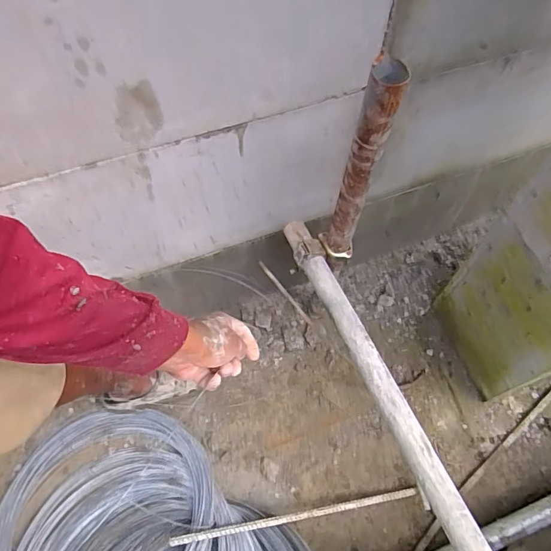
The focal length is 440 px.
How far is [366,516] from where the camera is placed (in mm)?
1039

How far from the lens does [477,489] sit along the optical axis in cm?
107.7

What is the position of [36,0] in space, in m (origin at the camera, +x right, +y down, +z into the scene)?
(-0.265, -0.305, 0.484)

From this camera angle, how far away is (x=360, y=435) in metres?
1.135

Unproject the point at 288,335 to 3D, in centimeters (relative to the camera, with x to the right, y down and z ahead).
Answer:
(3.7, 17.1, 124.8)

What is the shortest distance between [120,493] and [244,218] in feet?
2.408

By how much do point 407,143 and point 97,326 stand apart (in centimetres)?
76.1

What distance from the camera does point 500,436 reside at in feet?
3.692

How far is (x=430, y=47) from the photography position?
2.369ft

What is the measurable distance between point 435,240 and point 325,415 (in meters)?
0.651

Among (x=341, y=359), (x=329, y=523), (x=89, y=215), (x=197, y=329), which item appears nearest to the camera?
(x=197, y=329)

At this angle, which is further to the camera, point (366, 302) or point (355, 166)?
point (366, 302)

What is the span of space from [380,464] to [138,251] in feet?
2.575

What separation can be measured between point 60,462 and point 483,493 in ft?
3.469

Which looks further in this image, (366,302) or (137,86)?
(366,302)

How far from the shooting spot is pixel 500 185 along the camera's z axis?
4.022ft

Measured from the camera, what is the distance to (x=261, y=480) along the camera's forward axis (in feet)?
3.540

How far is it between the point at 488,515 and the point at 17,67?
4.247 ft

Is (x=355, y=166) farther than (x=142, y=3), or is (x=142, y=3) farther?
(x=355, y=166)

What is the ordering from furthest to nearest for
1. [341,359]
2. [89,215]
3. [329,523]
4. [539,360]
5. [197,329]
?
[341,359] > [329,523] > [539,360] > [89,215] > [197,329]

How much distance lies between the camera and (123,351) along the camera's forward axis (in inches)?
16.50

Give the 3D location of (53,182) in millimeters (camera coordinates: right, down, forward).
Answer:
(-354, -148, 693)

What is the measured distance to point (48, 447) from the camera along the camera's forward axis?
1.109 meters
